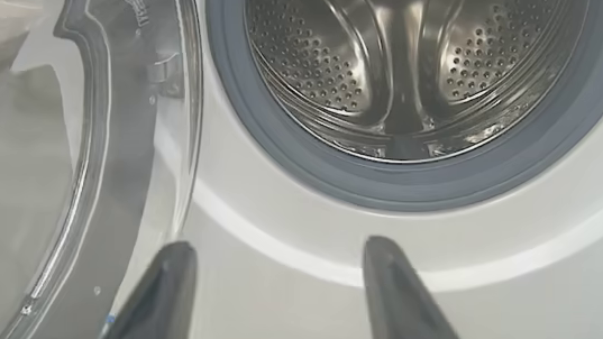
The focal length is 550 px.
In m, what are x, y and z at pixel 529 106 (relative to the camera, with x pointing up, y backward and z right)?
(0.052, -0.463, 0.189)

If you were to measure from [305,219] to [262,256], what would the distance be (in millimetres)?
53

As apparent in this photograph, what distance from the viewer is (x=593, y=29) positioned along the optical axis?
416 mm

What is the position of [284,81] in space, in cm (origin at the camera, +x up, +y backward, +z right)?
(7.3, -46.2, -1.4)

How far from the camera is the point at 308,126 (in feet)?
1.594

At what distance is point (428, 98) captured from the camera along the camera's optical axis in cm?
48.0

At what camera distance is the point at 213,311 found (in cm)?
55.2

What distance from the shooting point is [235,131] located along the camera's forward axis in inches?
18.68

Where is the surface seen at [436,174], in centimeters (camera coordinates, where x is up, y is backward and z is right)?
(-0.5, -48.9, 11.7)

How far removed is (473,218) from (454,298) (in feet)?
0.260

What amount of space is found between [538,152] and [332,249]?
199 mm

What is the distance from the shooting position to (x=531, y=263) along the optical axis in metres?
0.499

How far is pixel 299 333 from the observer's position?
55.7cm

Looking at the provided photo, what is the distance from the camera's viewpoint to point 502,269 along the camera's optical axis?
0.507m

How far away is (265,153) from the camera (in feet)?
1.587

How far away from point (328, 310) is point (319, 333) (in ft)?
0.106
